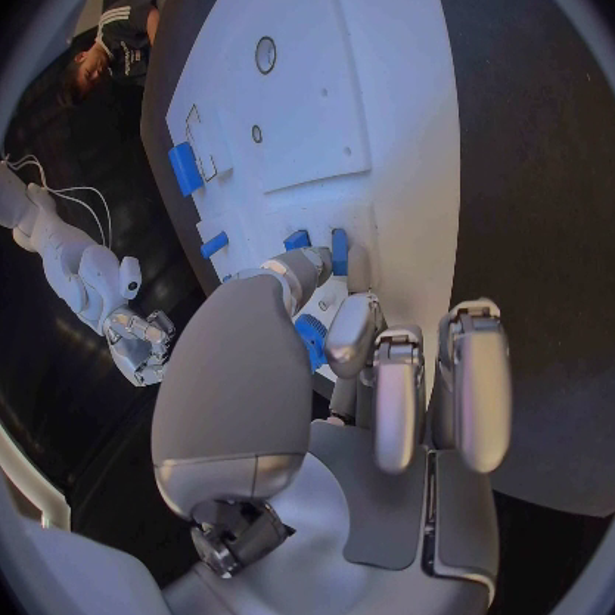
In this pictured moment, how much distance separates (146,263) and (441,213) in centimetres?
127.1

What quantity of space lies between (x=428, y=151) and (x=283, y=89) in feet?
0.316

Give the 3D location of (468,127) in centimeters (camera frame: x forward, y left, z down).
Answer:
(6.0, -7.5, -6.9)

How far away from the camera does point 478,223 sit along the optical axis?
7.9cm

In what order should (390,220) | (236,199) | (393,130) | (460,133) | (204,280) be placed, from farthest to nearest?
(204,280) → (236,199) → (390,220) → (393,130) → (460,133)

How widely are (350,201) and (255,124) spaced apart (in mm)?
94

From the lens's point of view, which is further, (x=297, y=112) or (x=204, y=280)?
(x=204, y=280)

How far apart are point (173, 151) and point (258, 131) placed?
0.169 metres

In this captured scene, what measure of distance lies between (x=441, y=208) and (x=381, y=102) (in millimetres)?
57

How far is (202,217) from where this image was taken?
12.39 inches

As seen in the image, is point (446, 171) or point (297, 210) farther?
point (297, 210)

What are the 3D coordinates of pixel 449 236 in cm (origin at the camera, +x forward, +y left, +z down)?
(9.4, -8.1, -3.3)

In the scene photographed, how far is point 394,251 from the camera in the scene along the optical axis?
124 mm

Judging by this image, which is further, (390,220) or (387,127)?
(390,220)

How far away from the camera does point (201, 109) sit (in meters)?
0.148

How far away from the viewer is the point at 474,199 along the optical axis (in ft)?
0.248

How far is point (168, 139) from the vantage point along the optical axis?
270 millimetres

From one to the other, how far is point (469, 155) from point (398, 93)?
0.044 m

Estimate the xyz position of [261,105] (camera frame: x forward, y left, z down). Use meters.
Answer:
(0.120, 0.036, -0.121)

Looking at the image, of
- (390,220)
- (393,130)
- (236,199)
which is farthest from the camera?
(236,199)

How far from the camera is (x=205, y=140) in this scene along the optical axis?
0.549ft

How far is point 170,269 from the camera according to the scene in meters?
1.006

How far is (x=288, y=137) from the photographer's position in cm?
12.2
